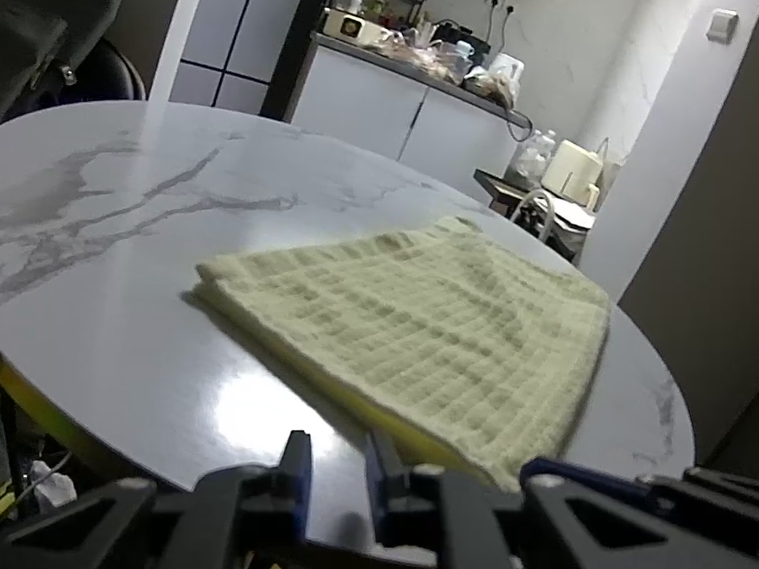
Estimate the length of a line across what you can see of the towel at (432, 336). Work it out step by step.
Physical span: about 18.5 cm
Endpoints: (253, 252), (578, 406)
Apparent span = sqrt((578 - 253)^2 + (406 - 252)^2) = 360 px
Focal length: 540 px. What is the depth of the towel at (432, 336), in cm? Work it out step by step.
Distance = focal length * physical span / apparent span = 540 * 18.5 / 360 = 27.8 cm
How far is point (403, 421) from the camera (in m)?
0.199
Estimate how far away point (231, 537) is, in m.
0.079
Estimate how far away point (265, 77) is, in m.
2.479
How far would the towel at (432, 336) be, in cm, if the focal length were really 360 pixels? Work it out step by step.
Distance = focal length * physical span / apparent span = 360 * 18.5 / 360 = 18.5 cm
